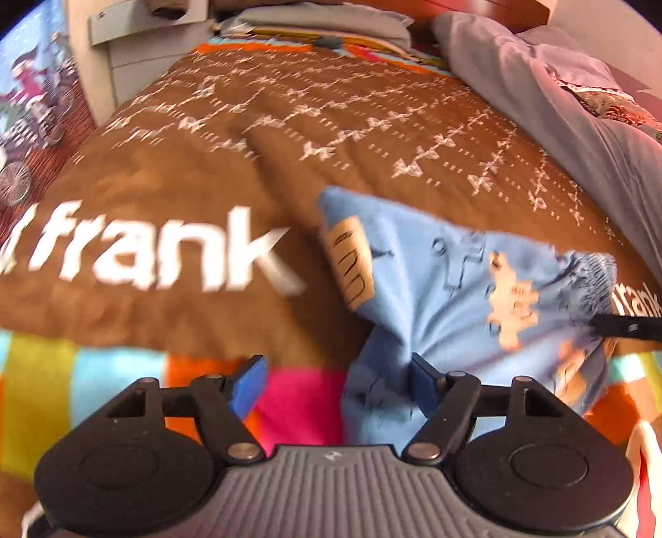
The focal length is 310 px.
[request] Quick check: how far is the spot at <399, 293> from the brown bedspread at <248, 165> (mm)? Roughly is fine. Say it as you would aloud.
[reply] One hundred ninety-seven millimetres.
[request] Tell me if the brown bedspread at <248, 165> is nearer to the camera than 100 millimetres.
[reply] No.
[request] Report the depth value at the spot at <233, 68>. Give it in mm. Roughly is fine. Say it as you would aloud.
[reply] Four hundred fifty-two millimetres.
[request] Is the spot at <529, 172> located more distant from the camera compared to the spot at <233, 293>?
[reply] Yes.
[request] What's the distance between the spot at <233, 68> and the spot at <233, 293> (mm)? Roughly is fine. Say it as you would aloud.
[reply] Five hundred sixteen millimetres.
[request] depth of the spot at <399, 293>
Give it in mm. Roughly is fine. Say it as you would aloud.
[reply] One hundred forty-five millimetres.
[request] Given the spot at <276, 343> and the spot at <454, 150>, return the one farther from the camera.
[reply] The spot at <454, 150>.
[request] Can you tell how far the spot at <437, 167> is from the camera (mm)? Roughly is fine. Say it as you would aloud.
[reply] Three hundred twenty-eight millimetres.
